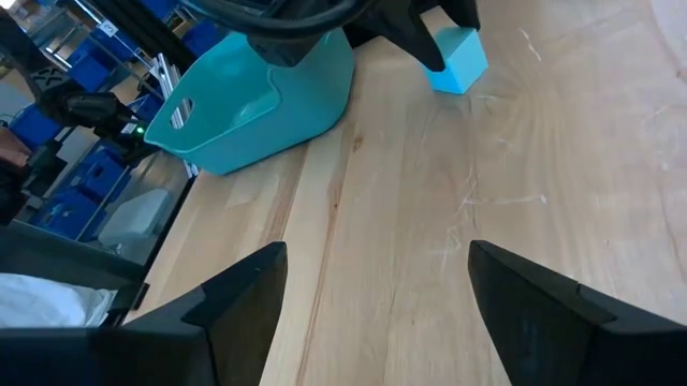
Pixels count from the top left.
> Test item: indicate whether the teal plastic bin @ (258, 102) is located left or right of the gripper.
left
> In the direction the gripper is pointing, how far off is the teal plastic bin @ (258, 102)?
about 34.4 centimetres
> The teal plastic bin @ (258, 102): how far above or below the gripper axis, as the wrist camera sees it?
up: 1.1 centimetres
